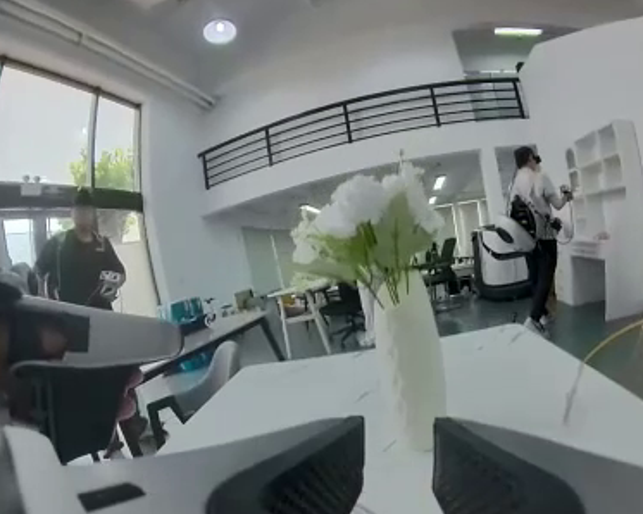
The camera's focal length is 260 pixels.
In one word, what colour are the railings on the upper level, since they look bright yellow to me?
Black
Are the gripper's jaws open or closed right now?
They are open.
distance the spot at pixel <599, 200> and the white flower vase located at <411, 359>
Around 3.21m.
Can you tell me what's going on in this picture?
A gripper is reaching toward a white vase of white flowers on a table in a bright, high-ceilinged office, with two people standing in the background.
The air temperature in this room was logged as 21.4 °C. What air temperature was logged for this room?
21.4 °C
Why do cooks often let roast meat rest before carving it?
Resting helps the meat hold on to its juices when it is cut.
